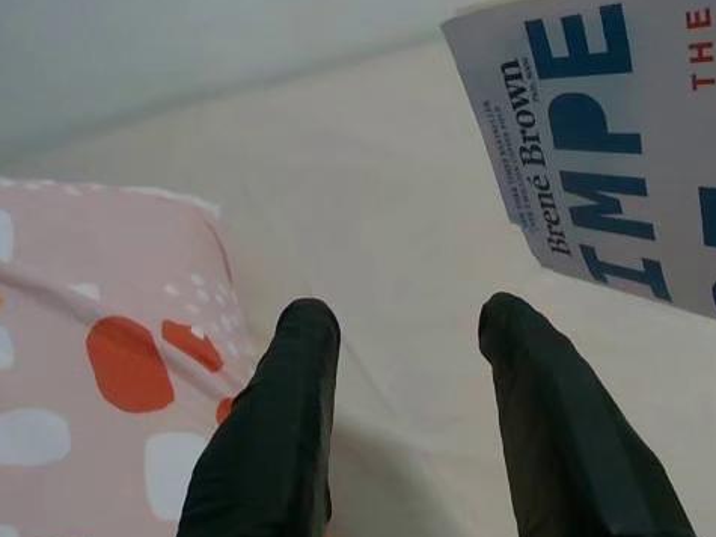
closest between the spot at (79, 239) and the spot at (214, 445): The spot at (214, 445)
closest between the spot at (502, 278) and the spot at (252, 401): The spot at (252, 401)
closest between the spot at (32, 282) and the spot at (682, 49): The spot at (682, 49)
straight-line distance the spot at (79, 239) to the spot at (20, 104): 46.4 cm
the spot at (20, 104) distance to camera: 82.2 cm
